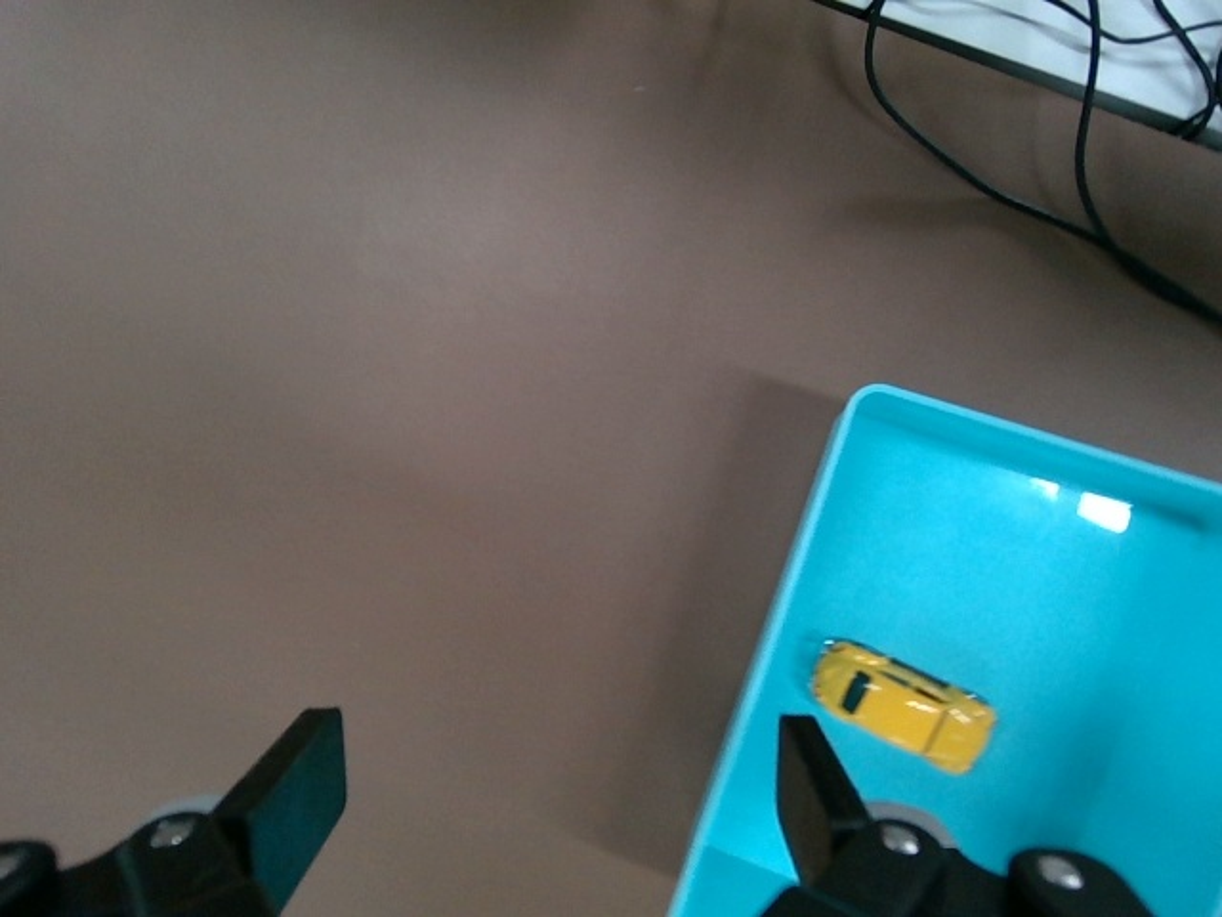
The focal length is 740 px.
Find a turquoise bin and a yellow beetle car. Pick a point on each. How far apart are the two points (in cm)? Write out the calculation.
Turquoise bin: pixel (1037, 568), depth ≈ 44.1 cm
Yellow beetle car: pixel (923, 715), depth ≈ 42.7 cm
Offset in the image plane ≈ 11.2 cm
Depth offset = 44.1 − 42.7 = 1.4 cm
Distance = √(offset in the image plane² + depth offset²) = √(11.2² + 1.4²) = 11.3 cm
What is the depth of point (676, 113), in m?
0.460
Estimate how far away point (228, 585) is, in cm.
52.5
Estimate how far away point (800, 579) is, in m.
0.464
